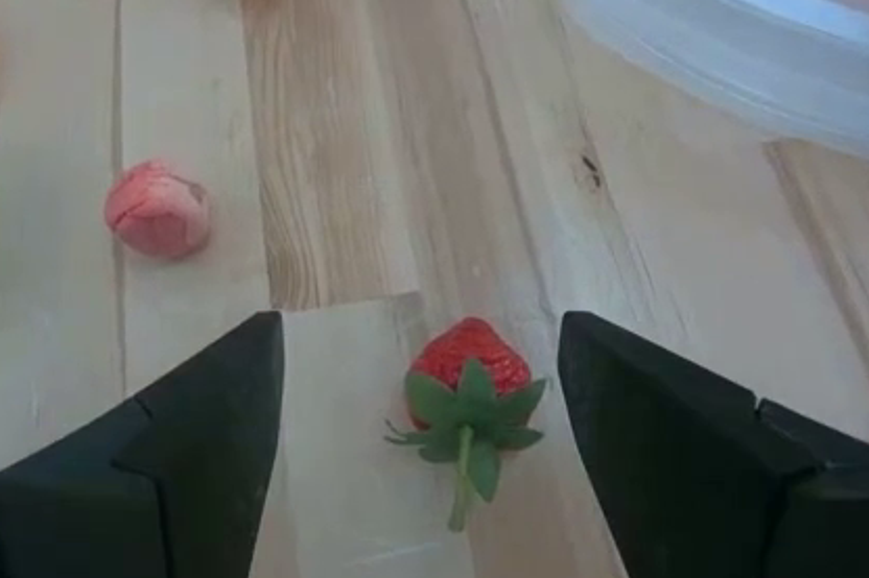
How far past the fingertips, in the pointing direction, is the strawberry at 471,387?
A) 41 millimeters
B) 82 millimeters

A) 41 millimeters

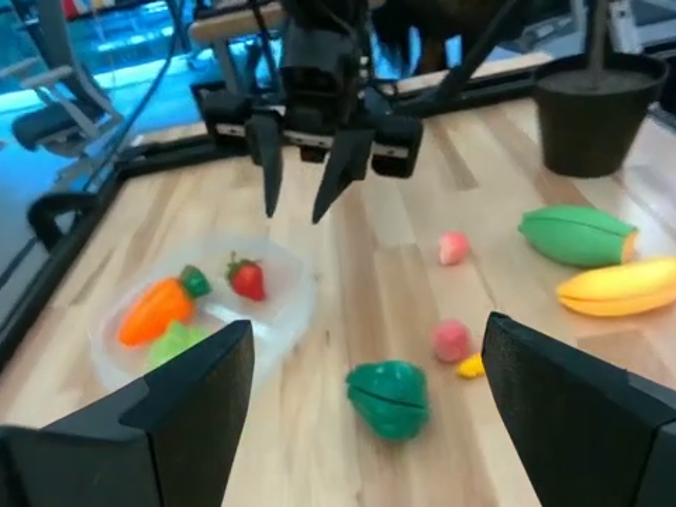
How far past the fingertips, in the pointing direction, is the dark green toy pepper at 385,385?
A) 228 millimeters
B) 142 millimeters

B) 142 millimeters

